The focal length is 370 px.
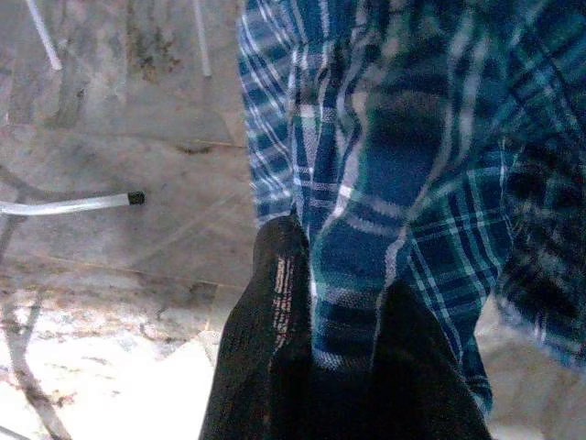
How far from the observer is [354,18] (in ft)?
0.219

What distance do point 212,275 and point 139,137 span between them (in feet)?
1.250

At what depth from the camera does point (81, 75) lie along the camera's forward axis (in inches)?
37.19

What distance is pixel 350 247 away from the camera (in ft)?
0.187

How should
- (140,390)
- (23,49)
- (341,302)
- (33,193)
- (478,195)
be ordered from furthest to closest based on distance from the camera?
(23,49), (33,193), (140,390), (478,195), (341,302)

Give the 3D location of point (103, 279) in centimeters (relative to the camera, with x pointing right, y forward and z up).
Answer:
(-39.5, 76.1, -12.2)

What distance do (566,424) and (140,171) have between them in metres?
0.952

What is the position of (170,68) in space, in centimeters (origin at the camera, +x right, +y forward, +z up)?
(-31.5, 92.8, 37.8)

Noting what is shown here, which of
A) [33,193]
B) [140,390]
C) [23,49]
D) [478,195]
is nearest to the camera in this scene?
[478,195]

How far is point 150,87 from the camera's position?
0.913 metres

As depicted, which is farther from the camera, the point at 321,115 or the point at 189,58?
the point at 189,58

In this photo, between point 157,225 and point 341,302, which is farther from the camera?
point 157,225

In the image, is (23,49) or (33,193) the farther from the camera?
(23,49)

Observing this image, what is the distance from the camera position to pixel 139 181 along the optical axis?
2.722ft

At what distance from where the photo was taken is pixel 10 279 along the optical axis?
2.549ft

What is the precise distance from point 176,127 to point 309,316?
0.886 meters

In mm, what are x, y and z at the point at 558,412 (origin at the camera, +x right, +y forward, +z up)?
(452, 643, -333)

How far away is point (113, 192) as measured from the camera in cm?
82.5

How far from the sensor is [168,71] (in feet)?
3.035

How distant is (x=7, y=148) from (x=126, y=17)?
0.456 meters

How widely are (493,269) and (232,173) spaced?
0.744 meters

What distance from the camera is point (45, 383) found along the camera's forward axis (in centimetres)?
70.7

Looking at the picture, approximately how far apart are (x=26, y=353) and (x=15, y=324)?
6.6cm
